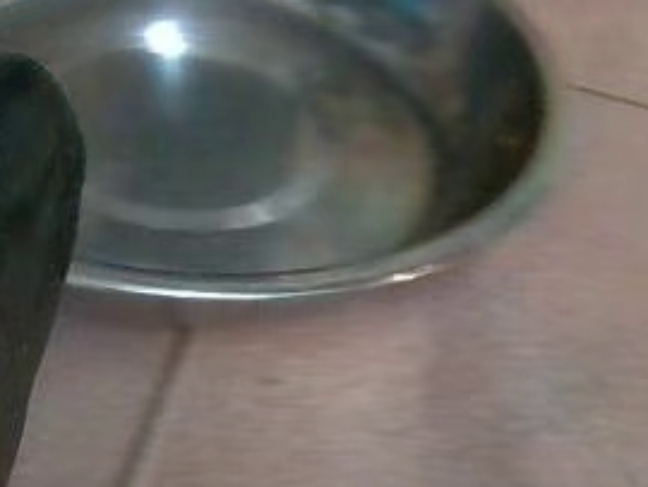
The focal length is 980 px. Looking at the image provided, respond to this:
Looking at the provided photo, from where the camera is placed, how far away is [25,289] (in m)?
0.084

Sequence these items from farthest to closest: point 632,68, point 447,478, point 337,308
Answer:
point 632,68
point 337,308
point 447,478

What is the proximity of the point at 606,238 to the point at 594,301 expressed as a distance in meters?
0.022

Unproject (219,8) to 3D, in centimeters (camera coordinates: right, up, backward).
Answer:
(-2.7, 6.1, -24.6)

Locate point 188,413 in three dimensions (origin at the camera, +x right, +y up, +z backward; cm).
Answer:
(-2.3, -2.8, -16.7)

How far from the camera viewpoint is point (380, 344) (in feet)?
0.612

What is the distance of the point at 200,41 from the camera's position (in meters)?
0.242

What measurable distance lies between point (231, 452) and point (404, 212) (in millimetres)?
66

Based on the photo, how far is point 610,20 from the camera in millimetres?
303

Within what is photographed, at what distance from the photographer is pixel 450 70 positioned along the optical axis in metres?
0.229

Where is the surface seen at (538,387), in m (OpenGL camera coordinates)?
(0.040, -0.027, -0.187)

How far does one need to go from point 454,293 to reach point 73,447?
81 millimetres

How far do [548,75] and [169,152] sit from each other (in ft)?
0.280

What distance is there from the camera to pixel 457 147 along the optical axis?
215mm

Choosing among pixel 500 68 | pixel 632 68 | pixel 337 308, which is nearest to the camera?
pixel 337 308

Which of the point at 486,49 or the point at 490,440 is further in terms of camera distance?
the point at 486,49

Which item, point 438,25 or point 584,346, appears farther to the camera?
point 438,25

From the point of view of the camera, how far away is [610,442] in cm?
18.1

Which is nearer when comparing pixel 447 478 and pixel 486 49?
pixel 447 478

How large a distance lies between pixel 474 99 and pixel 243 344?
82 millimetres

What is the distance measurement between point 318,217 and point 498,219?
0.155 ft

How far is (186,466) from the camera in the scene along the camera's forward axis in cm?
16.0

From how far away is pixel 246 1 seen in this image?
24.8cm
